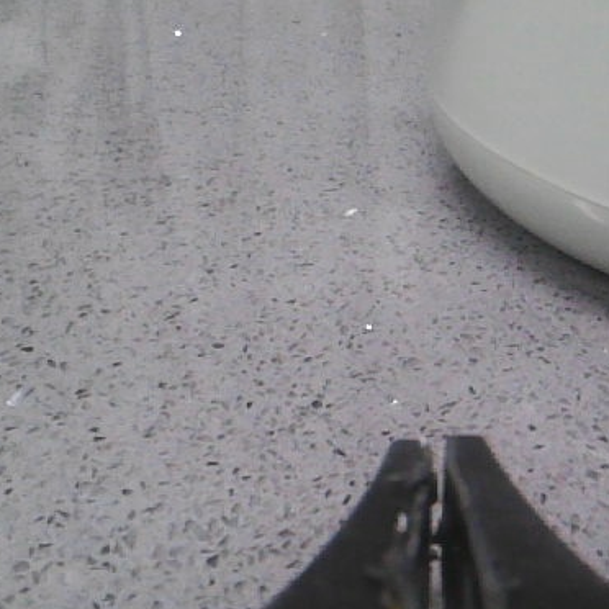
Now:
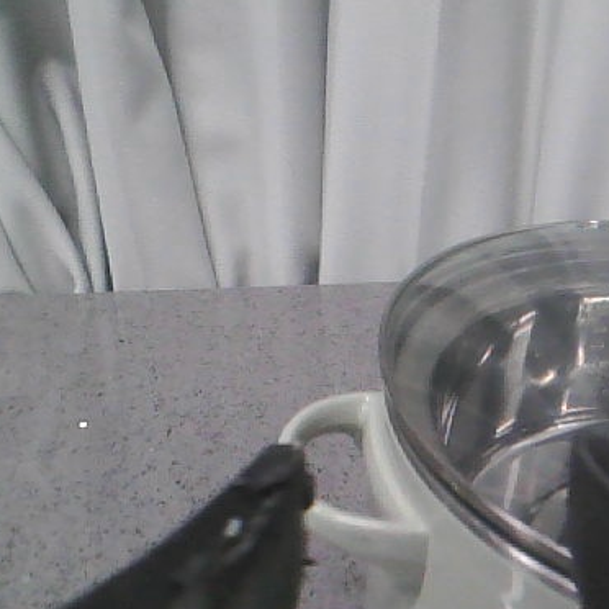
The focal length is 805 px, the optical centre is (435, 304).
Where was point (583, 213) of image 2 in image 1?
out of view
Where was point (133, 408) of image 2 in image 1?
[156, 8]
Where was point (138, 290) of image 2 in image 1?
out of view
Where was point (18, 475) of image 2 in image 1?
[33, 39]
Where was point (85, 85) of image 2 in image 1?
out of view
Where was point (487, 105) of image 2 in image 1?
out of view
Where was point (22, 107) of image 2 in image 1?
out of view
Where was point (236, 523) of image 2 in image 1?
on the gripper
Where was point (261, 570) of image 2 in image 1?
on the gripper
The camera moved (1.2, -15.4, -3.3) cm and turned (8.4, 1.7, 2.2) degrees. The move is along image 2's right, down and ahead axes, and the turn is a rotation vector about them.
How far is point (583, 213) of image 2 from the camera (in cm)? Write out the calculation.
In image 1: out of view, so can't triangulate
Depth ≈ 66.2 cm
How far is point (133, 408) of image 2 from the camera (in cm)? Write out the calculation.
In image 1: (156, 8)
Lens distortion: small
With the camera's turn undone = (156, 8) rotated by (-8.4, -1.7, -2.2) degrees = (132, 144)
Disparity in y = 144 - 408 = -264 px
Pixels from centre = 144 - 304 = -160 px
Depth = (focal length · move down - pixels from centre · move ahead) / disparity = (805 · (-15.4) - (-160) · (-3.3)) / (-264) = (-12397 - 528) / (-264) = -12925 / (-264) = 49.0 cm
